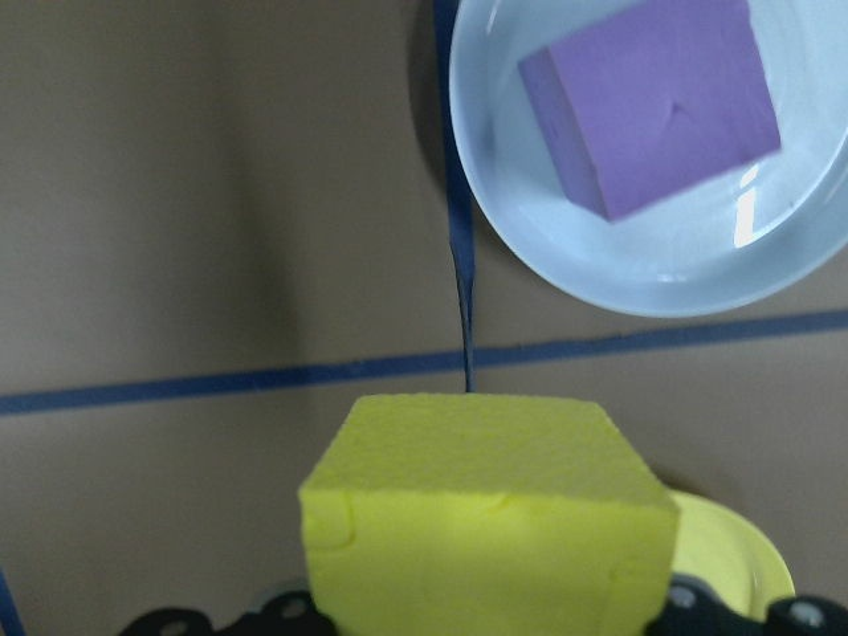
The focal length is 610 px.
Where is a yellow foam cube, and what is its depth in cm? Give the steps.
Pixel: (489, 518)
Edge pixels: (301, 514), (679, 514)
Size in pixels = 679 - 301 = 378 px
True size ≈ 6.3 cm
Distance from the camera = focal length × true size / size in pixels = 610 × 6.3 / 378 = 10.2 cm
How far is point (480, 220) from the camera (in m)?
0.26
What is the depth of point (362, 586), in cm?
10.8
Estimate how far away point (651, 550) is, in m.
0.10
